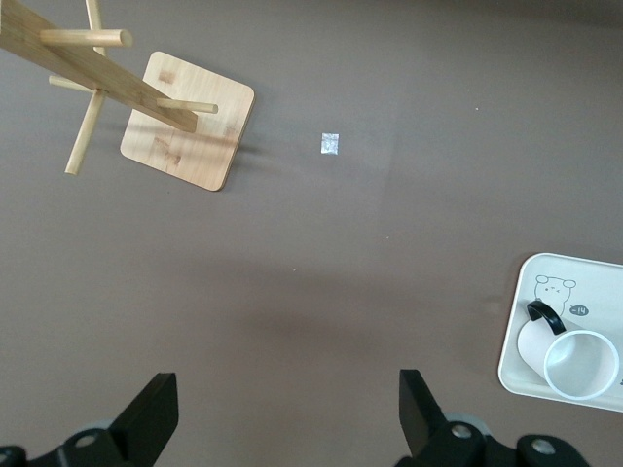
### How far do the arm's fingertips sit from the small pale scrap?
Options: 44 cm | 65 cm | 95 cm
44 cm

